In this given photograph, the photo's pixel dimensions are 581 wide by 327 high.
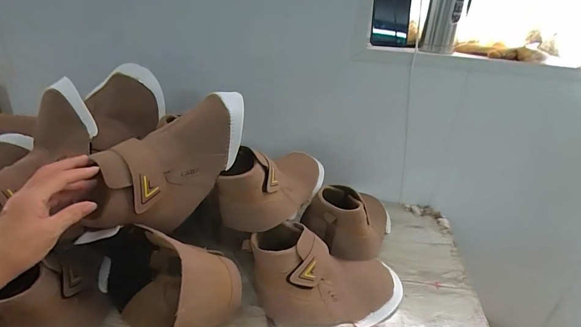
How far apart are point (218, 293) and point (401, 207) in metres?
0.563

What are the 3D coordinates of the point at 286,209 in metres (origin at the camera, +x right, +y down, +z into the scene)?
(-0.007, 0.079, 0.593)

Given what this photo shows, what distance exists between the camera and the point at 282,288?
52.0cm

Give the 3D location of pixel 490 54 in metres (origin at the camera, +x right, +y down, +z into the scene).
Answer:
(0.425, -0.232, 0.726)

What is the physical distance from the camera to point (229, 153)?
50.4 centimetres

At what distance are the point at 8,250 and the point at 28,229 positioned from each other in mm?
25

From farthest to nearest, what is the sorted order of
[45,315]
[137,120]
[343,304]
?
[137,120] → [343,304] → [45,315]

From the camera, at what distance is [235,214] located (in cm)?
55.5

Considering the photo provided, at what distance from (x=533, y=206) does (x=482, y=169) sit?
0.161 metres

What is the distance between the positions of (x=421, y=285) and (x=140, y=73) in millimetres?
695

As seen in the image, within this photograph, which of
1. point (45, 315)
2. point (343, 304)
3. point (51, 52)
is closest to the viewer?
point (45, 315)

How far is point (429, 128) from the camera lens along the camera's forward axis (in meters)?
0.843

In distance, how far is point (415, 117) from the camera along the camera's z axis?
823mm

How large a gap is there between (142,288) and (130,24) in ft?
1.563

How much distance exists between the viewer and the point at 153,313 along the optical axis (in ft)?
1.703

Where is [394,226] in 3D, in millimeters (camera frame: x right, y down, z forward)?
(243, 147, 800)

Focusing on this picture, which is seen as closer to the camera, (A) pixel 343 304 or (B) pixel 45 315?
(B) pixel 45 315

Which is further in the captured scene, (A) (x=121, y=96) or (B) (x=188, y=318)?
(A) (x=121, y=96)

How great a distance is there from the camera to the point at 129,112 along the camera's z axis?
0.678 metres

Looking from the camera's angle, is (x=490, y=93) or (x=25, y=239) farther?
(x=490, y=93)

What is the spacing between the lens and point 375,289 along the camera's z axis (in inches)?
22.76

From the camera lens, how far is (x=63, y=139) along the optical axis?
1.721ft

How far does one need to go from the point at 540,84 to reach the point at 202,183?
2.371ft
